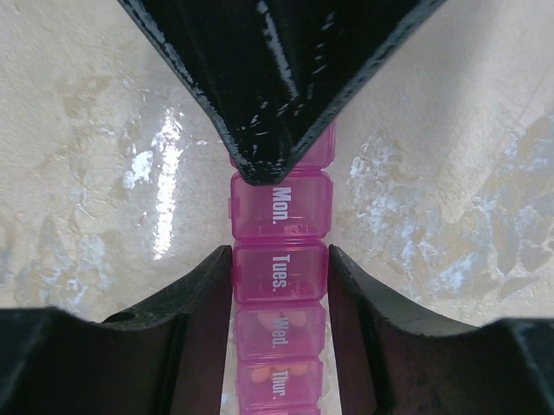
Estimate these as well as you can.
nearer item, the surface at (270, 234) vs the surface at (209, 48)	surface at (209, 48)
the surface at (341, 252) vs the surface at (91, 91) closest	surface at (341, 252)
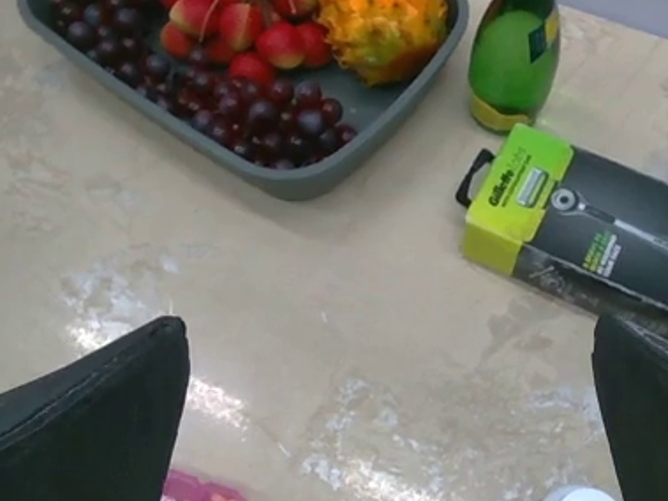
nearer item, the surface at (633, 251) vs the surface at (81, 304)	surface at (633, 251)
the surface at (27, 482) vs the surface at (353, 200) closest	surface at (27, 482)
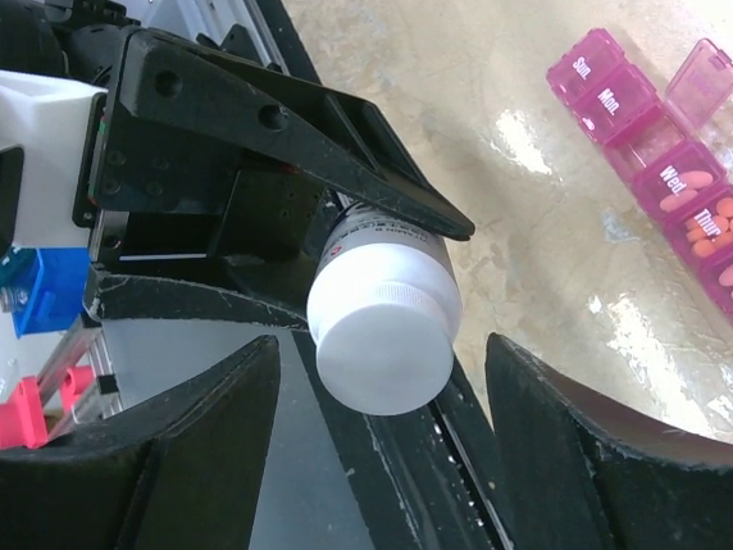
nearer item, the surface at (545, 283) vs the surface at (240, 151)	surface at (240, 151)
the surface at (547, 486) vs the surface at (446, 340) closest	surface at (547, 486)
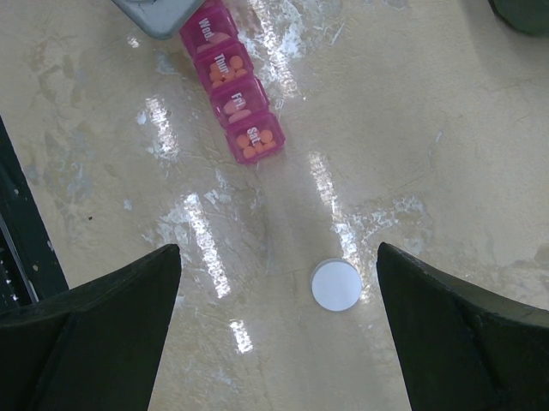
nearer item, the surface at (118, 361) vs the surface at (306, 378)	surface at (118, 361)
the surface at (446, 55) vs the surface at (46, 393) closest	surface at (46, 393)
